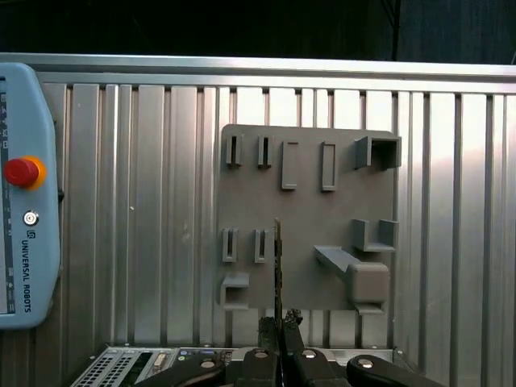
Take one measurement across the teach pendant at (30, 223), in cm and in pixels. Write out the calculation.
Real size ≈ 28.3 cm
Opposite edges: (30, 68), (30, 327)
Size in pixels = 327 - 68 = 259 px
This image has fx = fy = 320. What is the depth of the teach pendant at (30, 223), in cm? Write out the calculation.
Distance = focal length × real size / size in pixels = 320 × 28.3 / 259 = 35.0 cm
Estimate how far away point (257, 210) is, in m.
0.38
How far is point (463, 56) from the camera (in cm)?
122.4
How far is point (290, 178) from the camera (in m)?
0.37
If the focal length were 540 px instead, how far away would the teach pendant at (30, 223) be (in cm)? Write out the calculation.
Distance = focal length × real size / size in pixels = 540 × 28.3 / 259 = 59.0 cm
